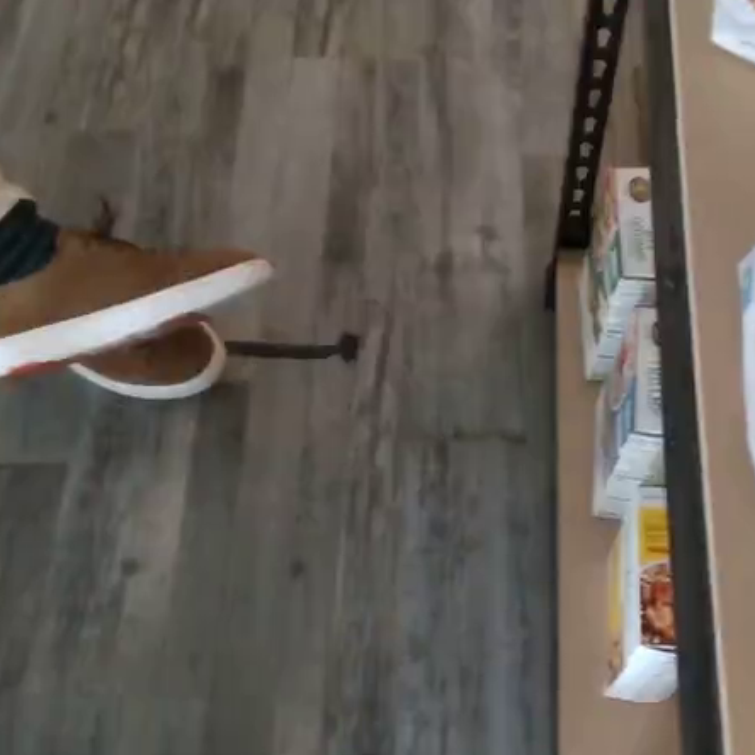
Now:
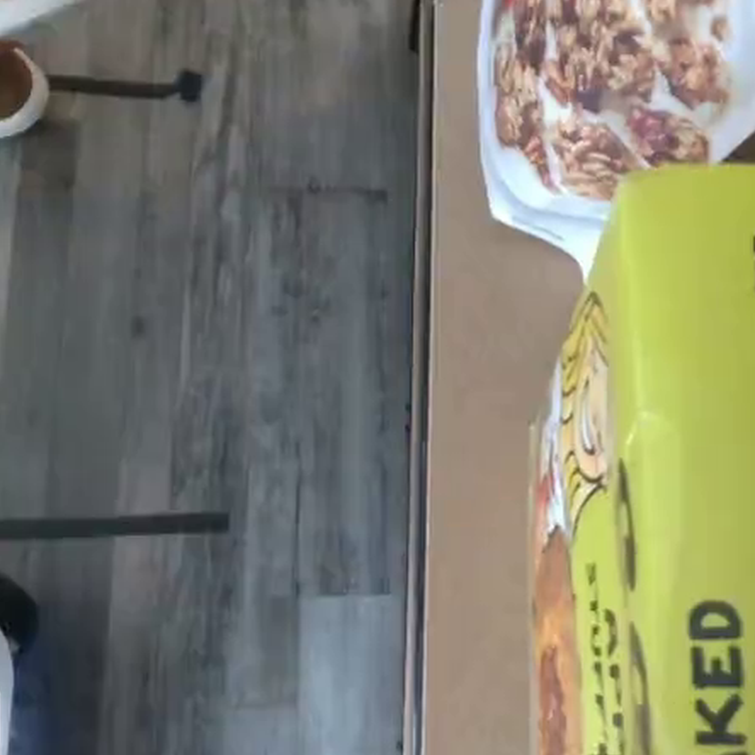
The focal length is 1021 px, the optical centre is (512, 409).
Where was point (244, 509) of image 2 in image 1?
[391, 752]
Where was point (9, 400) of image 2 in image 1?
[175, 641]
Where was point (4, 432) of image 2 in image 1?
[168, 673]
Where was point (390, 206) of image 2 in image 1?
[529, 449]
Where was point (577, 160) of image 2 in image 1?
out of view
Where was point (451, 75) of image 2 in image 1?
[712, 373]
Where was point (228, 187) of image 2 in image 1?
[381, 436]
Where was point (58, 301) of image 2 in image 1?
[224, 545]
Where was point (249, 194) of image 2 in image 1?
[399, 442]
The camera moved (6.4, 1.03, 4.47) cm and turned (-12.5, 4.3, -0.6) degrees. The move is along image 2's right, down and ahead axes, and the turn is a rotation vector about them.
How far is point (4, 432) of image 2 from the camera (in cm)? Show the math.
Match in image 1: (168, 673)
Lens distortion: small
With the camera's turn undone = (168, 673) rotated by (12.5, -4.3, 0.6) degrees = (91, 445)
Shift in x = 91 - 4 = 87 px
Pixels from centre = 91 - 512 = -421 px
Depth = (focal length × move right - pixels from centre × move ahead) / shift = (1021 × 6.4 - (-421) × 4.47) / 87 = (6534.4 - (-1881.87)) / 87 = 8416.27 / 87 = 96.7 cm
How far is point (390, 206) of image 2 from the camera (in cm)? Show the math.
Match in image 1: (529, 449)
Lens distortion: small
With the camera's turn undone = (529, 449) rotated by (12.5, -4.3, 0.6) degrees = (452, 224)
Shift in x = 452 - 390 = 62 px
Pixels from centre = 452 - 512 = -60 px
Depth = (focal length × move right - pixels from centre × move ahead) / shift = (1021 × 6.4 - (-60) × 4.47) / 62 = (6534.4 - (-268.2)) / 62 = 6802.6 / 62 = 109.7 cm
